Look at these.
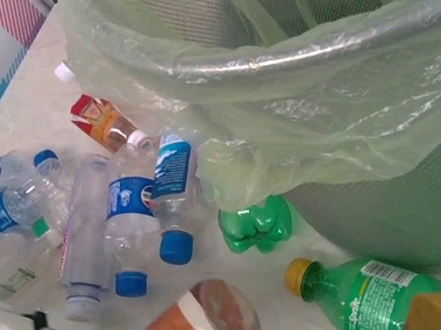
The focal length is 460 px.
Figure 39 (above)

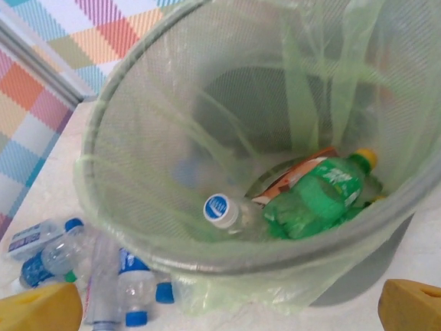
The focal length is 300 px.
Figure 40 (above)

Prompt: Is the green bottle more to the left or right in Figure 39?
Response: Right.

